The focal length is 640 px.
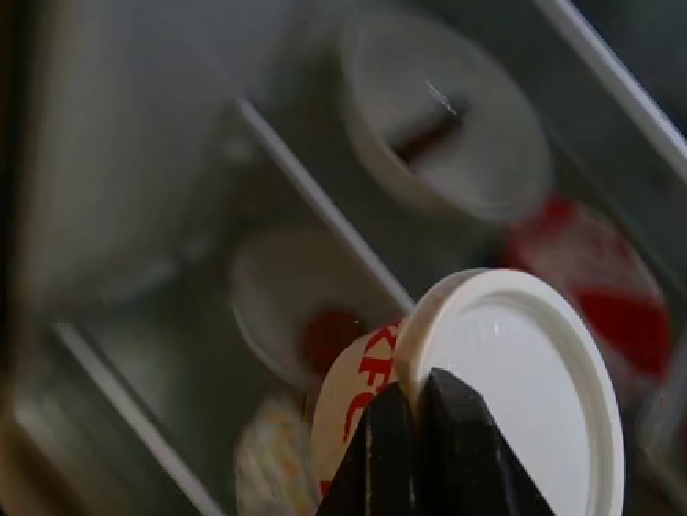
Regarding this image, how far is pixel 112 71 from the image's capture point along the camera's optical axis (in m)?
0.280

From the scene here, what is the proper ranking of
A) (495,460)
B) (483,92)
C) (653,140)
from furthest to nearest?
1. (483,92)
2. (653,140)
3. (495,460)

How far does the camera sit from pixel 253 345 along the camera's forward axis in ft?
1.673

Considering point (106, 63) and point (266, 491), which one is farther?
point (266, 491)

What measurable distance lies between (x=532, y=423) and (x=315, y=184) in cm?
24.8

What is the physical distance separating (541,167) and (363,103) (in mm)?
125

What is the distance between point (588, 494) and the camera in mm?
145

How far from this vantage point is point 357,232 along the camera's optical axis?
39.1 centimetres

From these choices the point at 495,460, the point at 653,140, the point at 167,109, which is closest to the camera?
the point at 495,460

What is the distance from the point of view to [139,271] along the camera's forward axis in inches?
20.91

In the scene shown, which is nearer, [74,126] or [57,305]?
[74,126]

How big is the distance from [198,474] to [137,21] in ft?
1.151

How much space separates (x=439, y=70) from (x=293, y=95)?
0.105 metres

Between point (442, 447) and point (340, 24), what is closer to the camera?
point (442, 447)

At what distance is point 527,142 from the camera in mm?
427

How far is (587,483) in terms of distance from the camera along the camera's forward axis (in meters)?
0.146

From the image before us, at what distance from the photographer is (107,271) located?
487 mm

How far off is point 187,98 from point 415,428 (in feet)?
0.924

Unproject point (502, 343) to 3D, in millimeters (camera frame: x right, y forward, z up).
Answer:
(35, 139, -19)

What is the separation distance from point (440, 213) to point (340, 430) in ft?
0.840

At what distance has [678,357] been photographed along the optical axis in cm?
39.2

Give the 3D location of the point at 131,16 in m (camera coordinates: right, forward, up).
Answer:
(-0.083, 0.257, 0.095)

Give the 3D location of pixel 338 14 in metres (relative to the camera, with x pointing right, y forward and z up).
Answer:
(-0.002, 0.374, 0.139)
